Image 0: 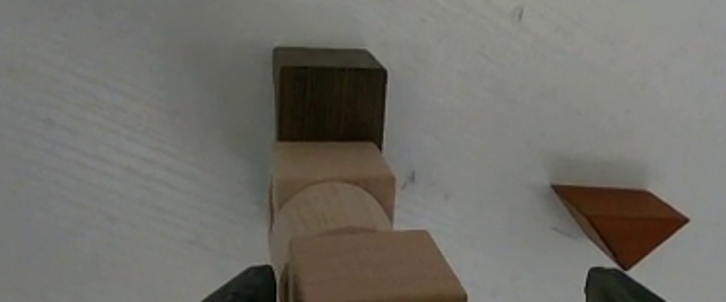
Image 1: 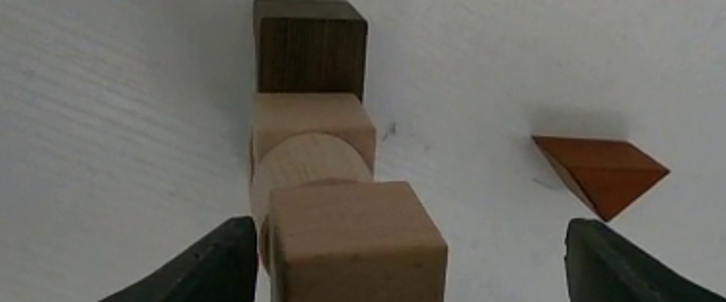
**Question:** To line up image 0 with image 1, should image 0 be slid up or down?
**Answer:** up

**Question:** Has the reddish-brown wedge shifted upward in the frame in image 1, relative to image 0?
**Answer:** yes

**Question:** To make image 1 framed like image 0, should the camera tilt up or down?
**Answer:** up

